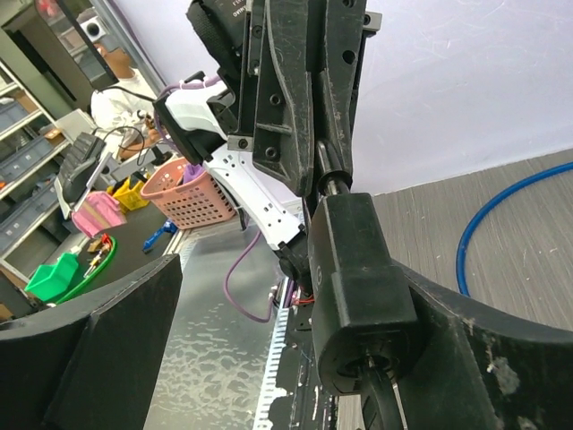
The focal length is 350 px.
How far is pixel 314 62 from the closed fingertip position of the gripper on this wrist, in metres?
0.105

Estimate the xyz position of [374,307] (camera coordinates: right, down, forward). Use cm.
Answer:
(2.3, 2.2, 8.5)

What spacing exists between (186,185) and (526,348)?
0.962 m

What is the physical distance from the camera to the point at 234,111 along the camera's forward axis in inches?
12.80

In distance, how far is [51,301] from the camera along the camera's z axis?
1.233 m

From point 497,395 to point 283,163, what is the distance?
15.7 centimetres

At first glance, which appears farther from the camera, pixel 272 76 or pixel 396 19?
pixel 396 19

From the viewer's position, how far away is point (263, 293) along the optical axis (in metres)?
0.758

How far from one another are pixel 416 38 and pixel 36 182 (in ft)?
13.359

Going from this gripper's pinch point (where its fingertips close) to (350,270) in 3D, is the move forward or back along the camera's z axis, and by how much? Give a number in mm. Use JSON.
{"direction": "back", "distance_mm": 57}

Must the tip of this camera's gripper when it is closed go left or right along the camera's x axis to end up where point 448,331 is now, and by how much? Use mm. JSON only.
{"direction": "right", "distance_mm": 42}

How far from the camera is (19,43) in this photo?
154.94 inches

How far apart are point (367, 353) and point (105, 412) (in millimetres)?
67

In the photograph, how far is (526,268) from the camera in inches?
21.09

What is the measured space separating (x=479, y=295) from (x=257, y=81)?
0.500m

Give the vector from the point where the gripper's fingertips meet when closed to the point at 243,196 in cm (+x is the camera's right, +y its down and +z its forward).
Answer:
(-6.2, -5.5, 43.4)

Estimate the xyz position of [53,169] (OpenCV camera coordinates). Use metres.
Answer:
(-2.488, -0.538, 3.794)

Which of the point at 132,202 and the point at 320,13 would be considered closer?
the point at 320,13

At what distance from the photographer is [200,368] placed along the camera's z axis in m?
0.681

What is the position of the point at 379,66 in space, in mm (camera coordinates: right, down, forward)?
(193, -302, 692)

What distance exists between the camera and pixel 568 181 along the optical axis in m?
0.617

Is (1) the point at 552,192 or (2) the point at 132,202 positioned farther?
(2) the point at 132,202

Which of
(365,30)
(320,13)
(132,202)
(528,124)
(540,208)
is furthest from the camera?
(132,202)

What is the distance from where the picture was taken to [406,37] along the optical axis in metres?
0.649

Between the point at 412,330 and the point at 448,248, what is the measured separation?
60.4cm

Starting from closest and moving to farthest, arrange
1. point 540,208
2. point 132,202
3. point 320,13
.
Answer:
point 320,13
point 540,208
point 132,202

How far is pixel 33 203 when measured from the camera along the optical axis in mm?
3421
